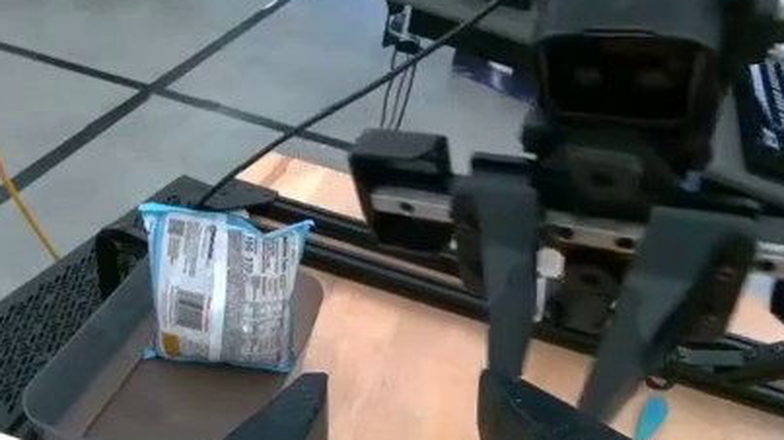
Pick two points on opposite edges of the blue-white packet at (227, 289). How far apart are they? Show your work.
Real size ≈ 10.5 cm
Edges: (150, 280), (295, 297)
Size in the image = √((295 - 150)² + (297 - 280)²) = 146 px
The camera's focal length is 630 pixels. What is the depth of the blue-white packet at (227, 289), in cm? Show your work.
Distance from the camera = focal length × real size / size in the image = 630 × 10.5 / 146 = 45.3 cm
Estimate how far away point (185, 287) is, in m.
0.452
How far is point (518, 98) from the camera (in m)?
3.067
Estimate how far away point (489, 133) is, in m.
2.764
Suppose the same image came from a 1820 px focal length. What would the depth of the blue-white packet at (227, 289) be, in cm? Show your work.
Distance from the camera = focal length × real size / size in the image = 1820 × 10.5 / 146 = 130.9 cm
